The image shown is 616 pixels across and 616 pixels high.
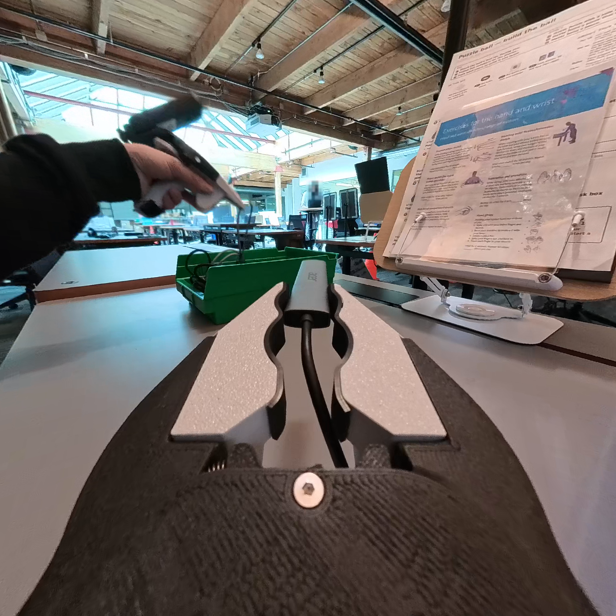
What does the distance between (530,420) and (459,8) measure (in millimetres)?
1004

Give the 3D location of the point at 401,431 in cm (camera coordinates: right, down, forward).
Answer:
(2.3, 3.0, 6.4)

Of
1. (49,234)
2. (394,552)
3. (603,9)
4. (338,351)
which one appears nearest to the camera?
(394,552)

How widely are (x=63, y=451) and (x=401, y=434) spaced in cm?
26.9

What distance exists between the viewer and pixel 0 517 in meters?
0.160

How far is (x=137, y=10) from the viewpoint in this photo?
10.902 feet

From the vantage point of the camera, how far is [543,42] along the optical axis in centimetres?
40.9

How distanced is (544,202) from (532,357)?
205 millimetres

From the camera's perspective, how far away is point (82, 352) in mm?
361

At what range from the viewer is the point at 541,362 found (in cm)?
32.5

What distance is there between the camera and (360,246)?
2.114m

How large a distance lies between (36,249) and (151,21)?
528.4cm

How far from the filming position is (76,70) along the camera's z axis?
146.26 inches

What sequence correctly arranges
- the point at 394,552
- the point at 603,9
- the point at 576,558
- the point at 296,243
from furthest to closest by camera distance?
the point at 296,243 > the point at 603,9 > the point at 576,558 > the point at 394,552

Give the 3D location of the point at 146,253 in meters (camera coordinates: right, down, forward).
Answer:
(-0.793, -0.270, 1.289)

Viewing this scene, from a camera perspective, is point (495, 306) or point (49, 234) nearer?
point (49, 234)

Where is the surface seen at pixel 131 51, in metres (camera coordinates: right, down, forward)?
(-2.404, -3.518, 3.582)

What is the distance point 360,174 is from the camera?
2.012 meters

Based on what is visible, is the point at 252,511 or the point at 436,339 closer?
the point at 252,511

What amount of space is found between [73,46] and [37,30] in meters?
0.361

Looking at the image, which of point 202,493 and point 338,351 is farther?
point 338,351

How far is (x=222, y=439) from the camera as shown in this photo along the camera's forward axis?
6.3 cm

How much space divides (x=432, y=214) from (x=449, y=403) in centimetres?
45.0
